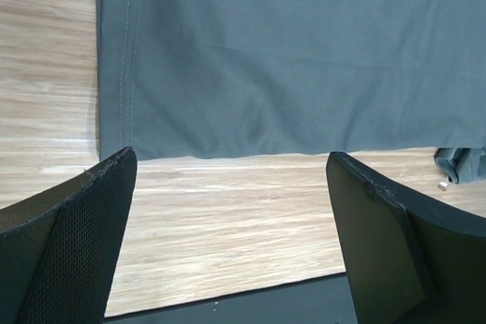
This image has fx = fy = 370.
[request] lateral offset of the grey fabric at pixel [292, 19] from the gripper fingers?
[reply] 4.0 cm to the right
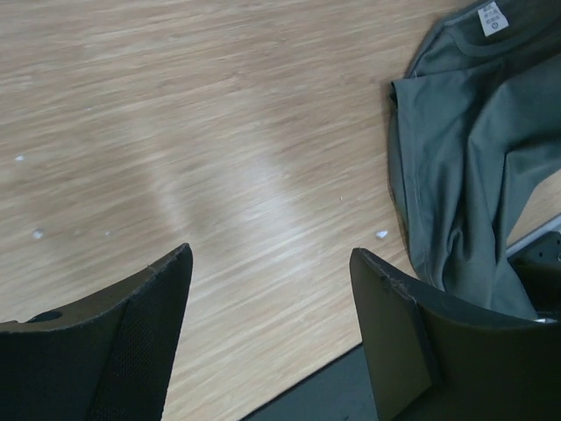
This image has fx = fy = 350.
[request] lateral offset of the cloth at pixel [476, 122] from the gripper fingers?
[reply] 21.9 cm to the right
